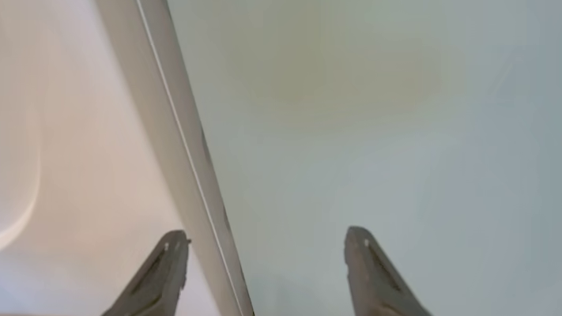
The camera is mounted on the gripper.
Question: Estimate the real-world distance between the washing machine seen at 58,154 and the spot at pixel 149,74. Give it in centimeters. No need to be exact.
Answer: 10

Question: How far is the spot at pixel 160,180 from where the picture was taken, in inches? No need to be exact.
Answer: 12

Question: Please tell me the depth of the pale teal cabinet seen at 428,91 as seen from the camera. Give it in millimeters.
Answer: 245

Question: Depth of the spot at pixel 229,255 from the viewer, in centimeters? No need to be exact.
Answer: 36

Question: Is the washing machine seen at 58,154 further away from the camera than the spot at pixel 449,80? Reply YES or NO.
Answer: YES

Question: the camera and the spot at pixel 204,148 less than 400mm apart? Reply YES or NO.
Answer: YES

